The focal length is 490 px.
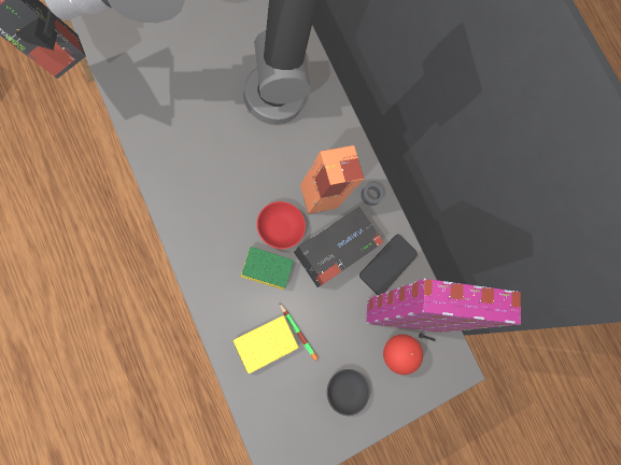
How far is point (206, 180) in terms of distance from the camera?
106.6 centimetres

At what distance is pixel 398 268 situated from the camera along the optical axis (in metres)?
1.10

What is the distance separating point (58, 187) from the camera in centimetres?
164.4

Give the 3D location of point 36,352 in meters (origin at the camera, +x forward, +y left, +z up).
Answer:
(1.513, 0.836, -0.365)

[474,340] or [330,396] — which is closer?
[330,396]

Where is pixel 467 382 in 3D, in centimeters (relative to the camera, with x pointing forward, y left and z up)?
(108.3, -34.7, -33.1)

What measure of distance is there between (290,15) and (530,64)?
0.56 m

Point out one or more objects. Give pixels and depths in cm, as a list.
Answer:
- sponge (265, 344): 98.2 cm
- box (338, 247): 103.1 cm

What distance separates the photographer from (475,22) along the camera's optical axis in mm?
1153

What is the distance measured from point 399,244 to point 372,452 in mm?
891

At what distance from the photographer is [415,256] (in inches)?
44.14

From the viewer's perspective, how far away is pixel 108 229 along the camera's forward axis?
1645 millimetres

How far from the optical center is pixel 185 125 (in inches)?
42.75

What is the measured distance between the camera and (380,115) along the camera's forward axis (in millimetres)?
1704

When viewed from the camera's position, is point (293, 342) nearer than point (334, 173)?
No

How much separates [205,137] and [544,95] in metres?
0.74

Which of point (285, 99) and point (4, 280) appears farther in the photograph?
point (4, 280)

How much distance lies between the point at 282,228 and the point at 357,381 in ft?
1.18
